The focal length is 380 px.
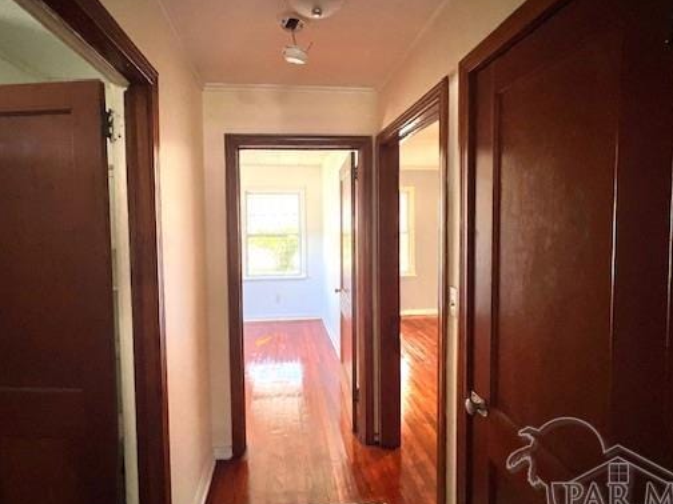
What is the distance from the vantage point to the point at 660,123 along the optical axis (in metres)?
0.67

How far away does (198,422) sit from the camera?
6.44 ft

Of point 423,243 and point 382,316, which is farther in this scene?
point 423,243

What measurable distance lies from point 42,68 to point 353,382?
2.52 meters

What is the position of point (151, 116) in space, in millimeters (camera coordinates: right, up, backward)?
(-646, 473, -1265)

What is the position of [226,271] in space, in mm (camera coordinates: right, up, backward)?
(-675, -115, -2257)

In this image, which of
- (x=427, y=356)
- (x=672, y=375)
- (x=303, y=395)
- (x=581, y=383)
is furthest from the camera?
(x=427, y=356)

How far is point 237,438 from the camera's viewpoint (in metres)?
2.35

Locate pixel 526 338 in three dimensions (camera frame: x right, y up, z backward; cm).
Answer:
(50, -23, -103)

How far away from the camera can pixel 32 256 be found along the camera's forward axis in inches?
47.4

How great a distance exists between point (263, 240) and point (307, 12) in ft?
14.9

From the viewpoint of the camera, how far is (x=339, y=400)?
308 centimetres

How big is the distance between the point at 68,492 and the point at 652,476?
1.67 metres

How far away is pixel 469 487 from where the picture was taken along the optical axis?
1.31 metres

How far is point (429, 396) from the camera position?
317 centimetres

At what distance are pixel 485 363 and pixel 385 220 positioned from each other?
1.21 m

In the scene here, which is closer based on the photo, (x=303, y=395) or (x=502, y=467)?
(x=502, y=467)

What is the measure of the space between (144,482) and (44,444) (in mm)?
371

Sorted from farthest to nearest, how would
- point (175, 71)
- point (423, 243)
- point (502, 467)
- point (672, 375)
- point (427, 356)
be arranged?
1. point (423, 243)
2. point (427, 356)
3. point (175, 71)
4. point (502, 467)
5. point (672, 375)

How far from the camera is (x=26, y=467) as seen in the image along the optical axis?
4.20 feet

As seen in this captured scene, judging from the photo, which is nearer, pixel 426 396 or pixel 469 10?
pixel 469 10

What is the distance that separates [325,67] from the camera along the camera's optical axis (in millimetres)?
1946

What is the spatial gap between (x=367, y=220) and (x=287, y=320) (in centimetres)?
365
